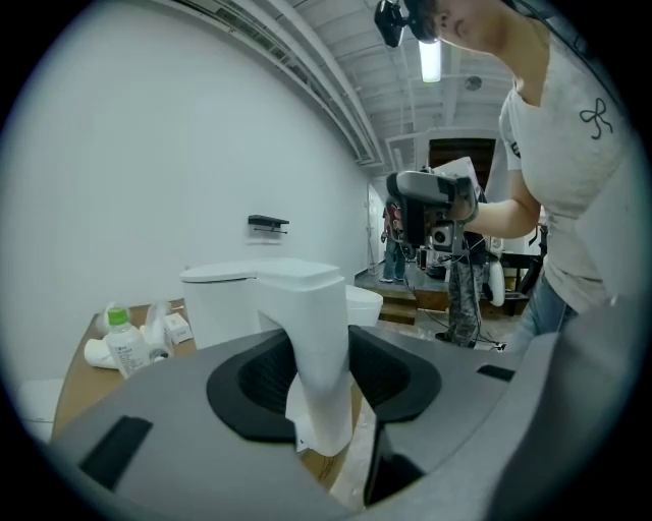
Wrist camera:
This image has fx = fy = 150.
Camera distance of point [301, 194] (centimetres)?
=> The depth is 123.4 cm.
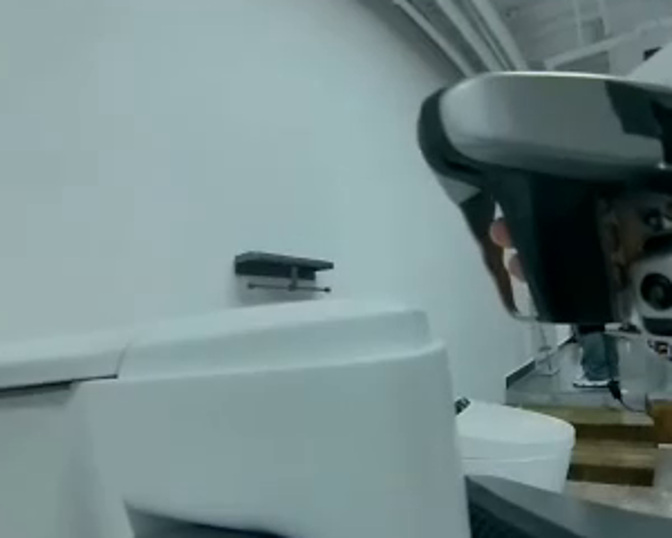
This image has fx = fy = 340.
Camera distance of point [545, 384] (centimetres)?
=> The depth is 197.0 cm.
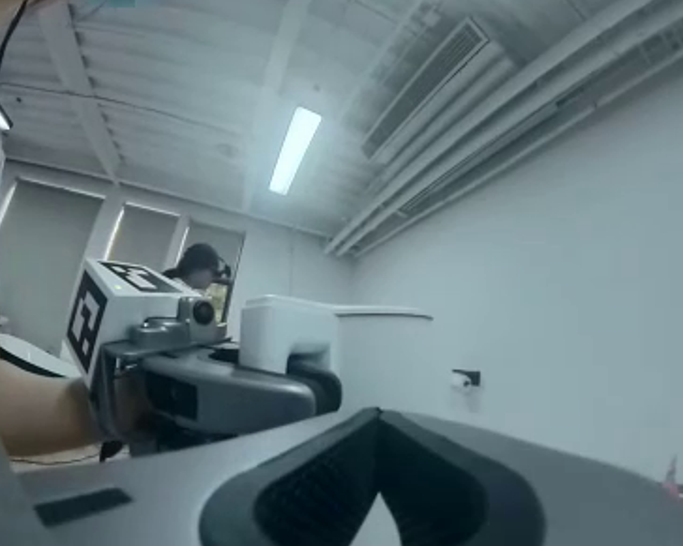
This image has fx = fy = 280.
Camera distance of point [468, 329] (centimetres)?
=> The depth is 167.2 cm.
